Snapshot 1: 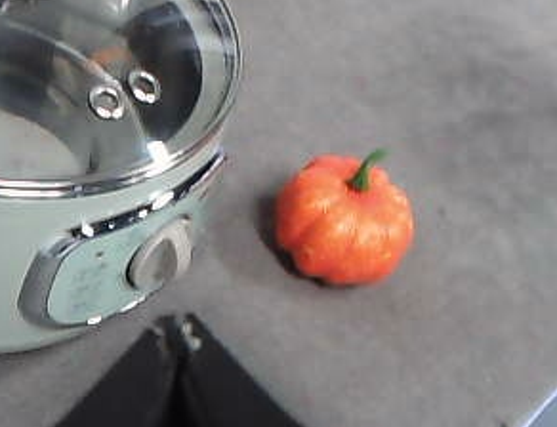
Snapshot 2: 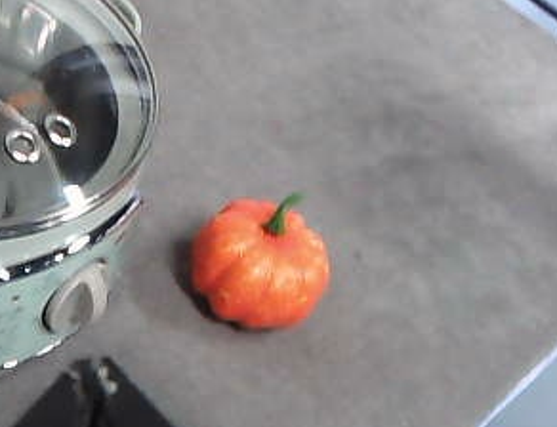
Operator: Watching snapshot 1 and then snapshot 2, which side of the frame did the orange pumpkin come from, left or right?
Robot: Right.
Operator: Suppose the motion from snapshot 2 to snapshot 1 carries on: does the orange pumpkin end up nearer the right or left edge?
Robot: Right.
